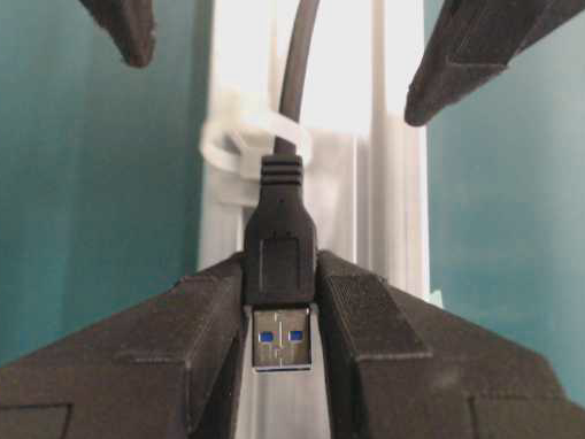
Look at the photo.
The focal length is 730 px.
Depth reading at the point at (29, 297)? 22 centimeters
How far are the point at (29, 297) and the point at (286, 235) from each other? 10 centimeters
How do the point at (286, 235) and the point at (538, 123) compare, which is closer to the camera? the point at (286, 235)
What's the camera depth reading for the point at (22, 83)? 24 centimeters
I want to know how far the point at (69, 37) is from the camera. 24 centimeters
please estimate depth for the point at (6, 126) 23 centimeters
